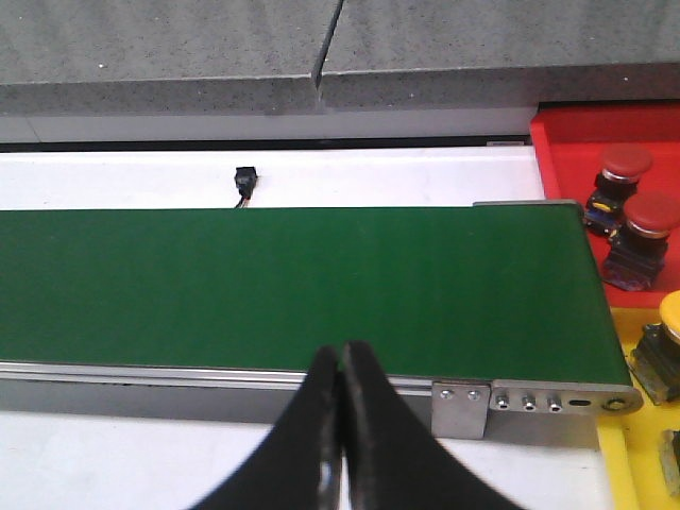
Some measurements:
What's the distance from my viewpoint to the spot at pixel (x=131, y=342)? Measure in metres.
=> 0.346 m
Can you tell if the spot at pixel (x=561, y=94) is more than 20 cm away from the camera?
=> yes
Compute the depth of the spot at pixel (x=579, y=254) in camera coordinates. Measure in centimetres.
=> 35.3 cm
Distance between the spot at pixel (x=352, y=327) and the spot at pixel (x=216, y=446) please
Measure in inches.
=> 5.2 in
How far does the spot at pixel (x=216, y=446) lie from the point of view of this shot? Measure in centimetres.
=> 36.3 cm
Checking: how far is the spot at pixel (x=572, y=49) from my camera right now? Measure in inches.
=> 19.4 in
